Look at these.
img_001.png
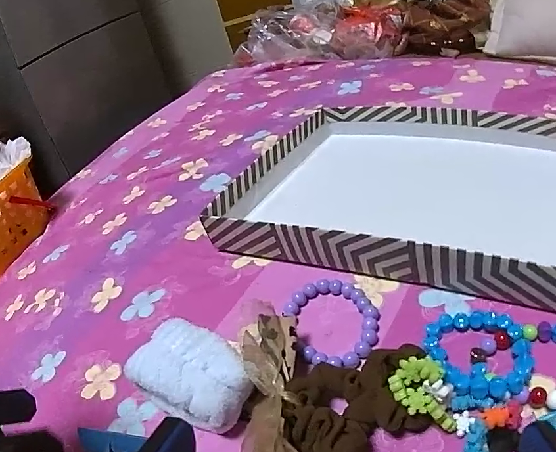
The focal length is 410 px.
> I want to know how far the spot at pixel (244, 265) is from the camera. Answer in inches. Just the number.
12.8
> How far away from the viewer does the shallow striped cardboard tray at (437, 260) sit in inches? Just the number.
8.8
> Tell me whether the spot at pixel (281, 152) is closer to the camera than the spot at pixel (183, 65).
Yes
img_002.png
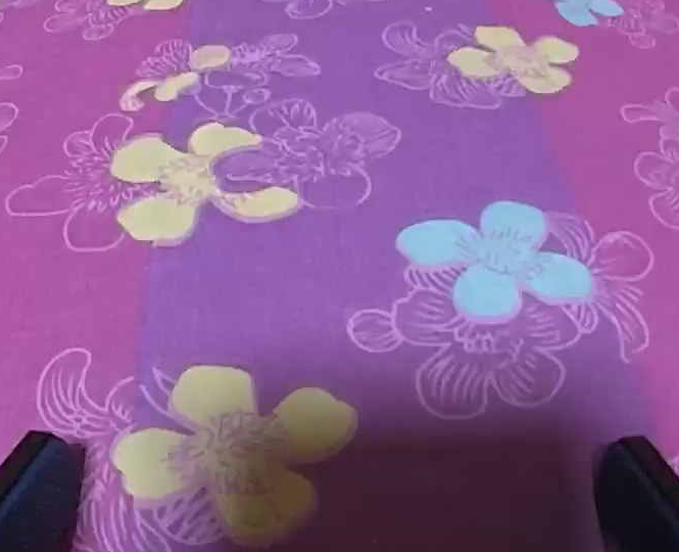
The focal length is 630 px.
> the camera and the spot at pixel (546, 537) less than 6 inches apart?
Yes
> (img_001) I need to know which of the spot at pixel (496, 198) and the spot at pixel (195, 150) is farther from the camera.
spot at pixel (195, 150)
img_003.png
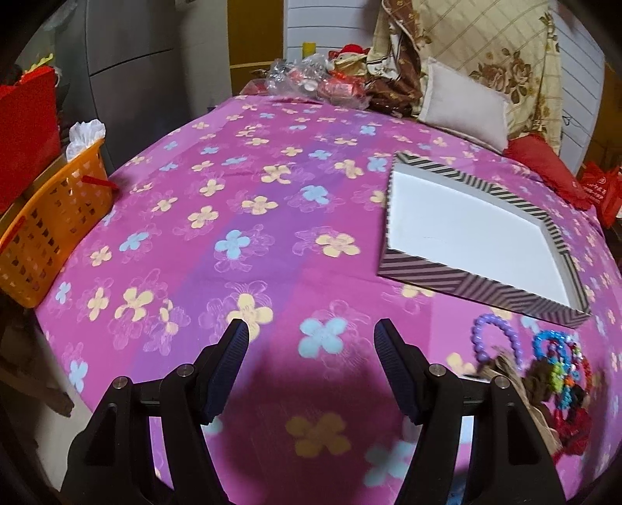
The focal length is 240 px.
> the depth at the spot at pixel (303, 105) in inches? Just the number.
25.5
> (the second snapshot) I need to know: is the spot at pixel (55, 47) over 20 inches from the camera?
No
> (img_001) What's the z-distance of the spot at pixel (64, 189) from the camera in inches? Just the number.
29.2
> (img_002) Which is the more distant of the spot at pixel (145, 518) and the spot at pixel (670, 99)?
spot at pixel (670, 99)
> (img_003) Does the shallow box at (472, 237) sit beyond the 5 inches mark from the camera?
Yes
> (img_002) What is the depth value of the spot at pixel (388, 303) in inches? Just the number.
5.4
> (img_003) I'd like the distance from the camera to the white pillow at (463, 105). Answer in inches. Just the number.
25.5
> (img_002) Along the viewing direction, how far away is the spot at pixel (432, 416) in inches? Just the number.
4.8
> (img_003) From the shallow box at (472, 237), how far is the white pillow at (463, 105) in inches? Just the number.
31.3
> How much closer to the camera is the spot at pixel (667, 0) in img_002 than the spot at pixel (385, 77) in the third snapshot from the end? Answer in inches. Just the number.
17.1
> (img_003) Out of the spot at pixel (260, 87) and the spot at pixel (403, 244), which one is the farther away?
spot at pixel (260, 87)
